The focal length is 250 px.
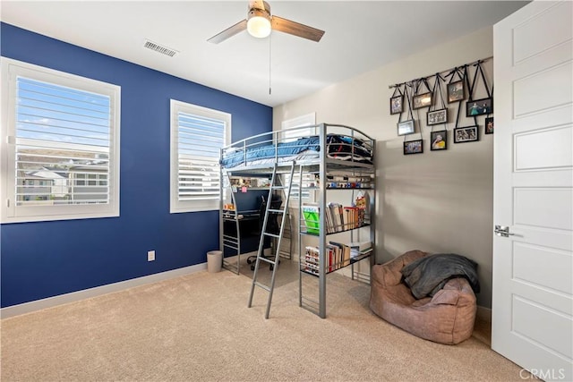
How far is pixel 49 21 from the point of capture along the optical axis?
2.36 metres

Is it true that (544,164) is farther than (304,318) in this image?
No

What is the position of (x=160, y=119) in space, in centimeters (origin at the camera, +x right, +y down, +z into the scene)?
(-173, -99, 340)

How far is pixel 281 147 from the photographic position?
2.86 m

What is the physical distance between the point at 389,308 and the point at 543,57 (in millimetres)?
2206

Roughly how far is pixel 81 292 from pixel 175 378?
6.36 ft

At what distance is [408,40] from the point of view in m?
2.65

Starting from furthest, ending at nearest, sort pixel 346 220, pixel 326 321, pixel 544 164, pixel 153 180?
pixel 153 180, pixel 346 220, pixel 326 321, pixel 544 164

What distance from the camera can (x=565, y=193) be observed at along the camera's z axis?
1.53 m

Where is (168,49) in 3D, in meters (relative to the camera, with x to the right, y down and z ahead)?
(-1.35, -1.62, 2.84)

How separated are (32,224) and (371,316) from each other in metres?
3.55

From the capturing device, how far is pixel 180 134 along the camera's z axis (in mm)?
3611

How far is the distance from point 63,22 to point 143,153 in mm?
1447

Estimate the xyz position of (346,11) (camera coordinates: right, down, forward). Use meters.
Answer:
(0.53, -1.61, 2.21)

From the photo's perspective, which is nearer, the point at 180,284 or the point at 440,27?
the point at 440,27

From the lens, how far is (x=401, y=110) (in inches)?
118

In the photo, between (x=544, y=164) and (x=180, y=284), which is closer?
(x=544, y=164)

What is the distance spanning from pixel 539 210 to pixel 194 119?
3941mm

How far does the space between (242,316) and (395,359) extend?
140 cm

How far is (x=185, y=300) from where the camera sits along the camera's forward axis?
9.25 ft

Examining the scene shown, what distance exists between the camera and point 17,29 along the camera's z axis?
7.98 feet

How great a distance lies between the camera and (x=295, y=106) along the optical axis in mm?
4371

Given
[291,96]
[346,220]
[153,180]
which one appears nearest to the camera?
[346,220]
